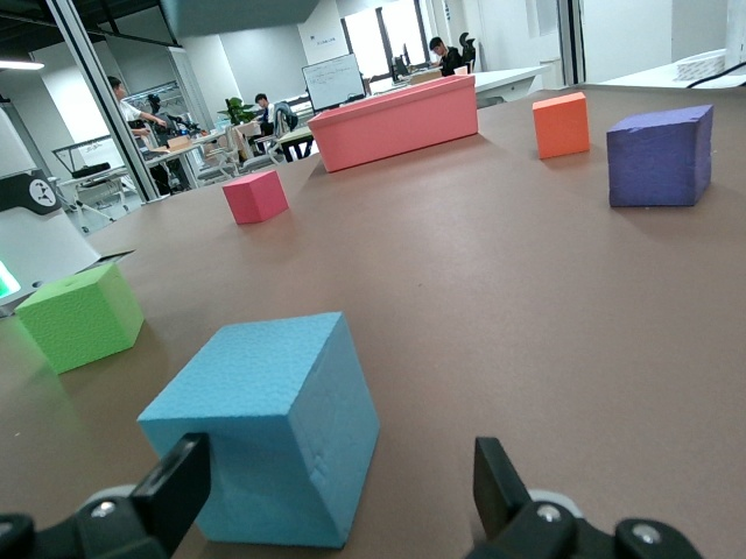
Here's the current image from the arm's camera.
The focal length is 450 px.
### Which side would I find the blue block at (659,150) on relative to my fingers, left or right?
Right.

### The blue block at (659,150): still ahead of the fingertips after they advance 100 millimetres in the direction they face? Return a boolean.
True

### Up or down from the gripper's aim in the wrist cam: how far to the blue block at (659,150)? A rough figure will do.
136 millimetres up.

